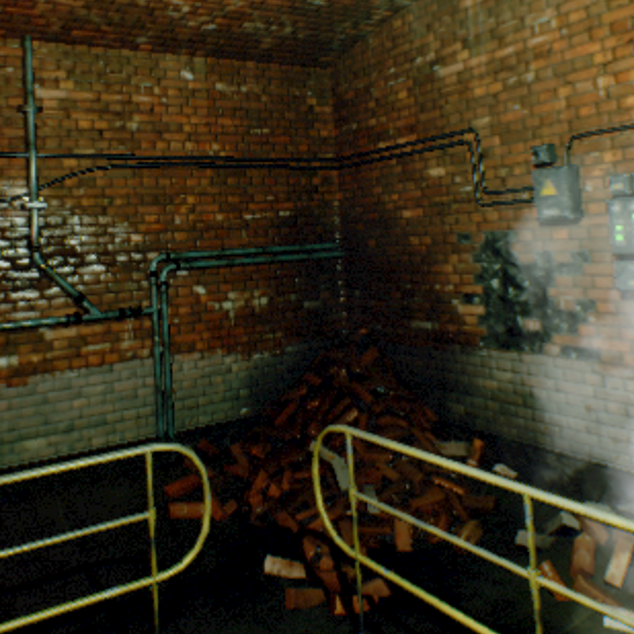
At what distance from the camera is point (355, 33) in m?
6.65

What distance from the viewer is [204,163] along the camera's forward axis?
255 inches

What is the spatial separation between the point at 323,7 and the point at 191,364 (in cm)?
371

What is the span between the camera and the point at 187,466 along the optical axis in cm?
639

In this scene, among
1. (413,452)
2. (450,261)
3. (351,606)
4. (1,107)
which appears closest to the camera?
(413,452)

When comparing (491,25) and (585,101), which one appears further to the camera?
(491,25)

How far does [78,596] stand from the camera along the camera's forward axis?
4792mm

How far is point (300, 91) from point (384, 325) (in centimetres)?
274

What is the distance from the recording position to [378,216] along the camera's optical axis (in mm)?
7018

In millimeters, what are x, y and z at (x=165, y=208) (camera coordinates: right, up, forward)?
(-1509, 1090, 6292)

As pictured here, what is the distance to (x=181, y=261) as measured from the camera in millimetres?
6445

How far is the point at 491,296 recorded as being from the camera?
6037 millimetres

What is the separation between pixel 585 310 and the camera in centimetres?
537

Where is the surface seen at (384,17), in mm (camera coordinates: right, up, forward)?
(696, 3061, 6405)

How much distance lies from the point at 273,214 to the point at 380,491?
2.92m

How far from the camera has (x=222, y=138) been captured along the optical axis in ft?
21.7

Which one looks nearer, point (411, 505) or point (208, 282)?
point (411, 505)

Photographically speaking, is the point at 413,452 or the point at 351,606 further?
the point at 351,606

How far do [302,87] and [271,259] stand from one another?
2025 millimetres

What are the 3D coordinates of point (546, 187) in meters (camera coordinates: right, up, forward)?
(1.73, 1.03, 5.21)

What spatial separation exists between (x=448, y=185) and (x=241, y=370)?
2.78 metres

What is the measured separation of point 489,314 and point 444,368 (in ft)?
2.56

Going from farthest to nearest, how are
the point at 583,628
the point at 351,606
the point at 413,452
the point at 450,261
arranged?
the point at 450,261 > the point at 351,606 > the point at 583,628 > the point at 413,452
